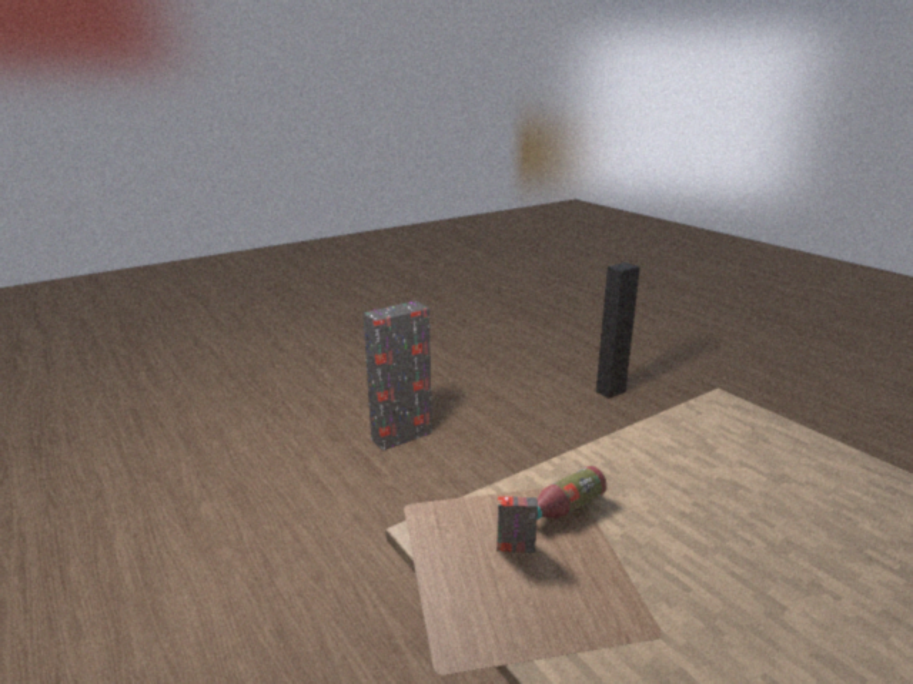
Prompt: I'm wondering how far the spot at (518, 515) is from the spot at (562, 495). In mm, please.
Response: approx. 127 mm

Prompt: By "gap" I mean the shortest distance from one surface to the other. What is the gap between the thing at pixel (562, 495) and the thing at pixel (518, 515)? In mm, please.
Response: approx. 32 mm

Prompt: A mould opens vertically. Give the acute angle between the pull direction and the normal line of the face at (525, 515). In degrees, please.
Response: approx. 90°

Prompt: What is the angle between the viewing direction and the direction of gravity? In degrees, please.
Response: approx. 66°

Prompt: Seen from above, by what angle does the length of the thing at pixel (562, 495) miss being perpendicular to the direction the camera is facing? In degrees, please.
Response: approx. 37°

